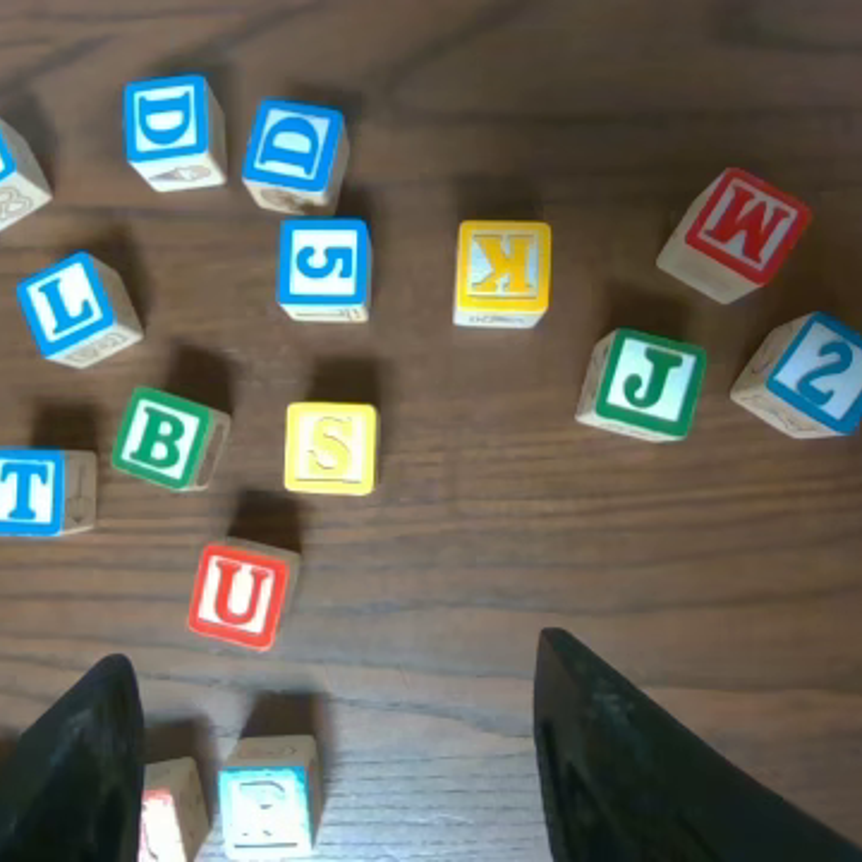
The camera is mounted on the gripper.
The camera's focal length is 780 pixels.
Exercise: find the lateral displacement from the fingertips to the yellow-edged block at column 501, row 247.
A. 0.060 metres to the right
B. 0.060 metres to the left
Answer:
A.
sideways move needed to align with the yellow block at column 331, row 429?
Answer:
0.004 metres to the right
Along the line the hand is pointing, how far ahead of the fingertips does the yellow-edged block at column 501, row 247 lie?
A. 0.187 metres
B. 0.568 metres
C. 0.326 metres
D. 0.988 metres
Answer:
A.
Do the fingers need to come up or go down in the wrist cam's view to aim at the yellow-edged block at column 501, row 247?
A. up
B. down
Answer:
A.
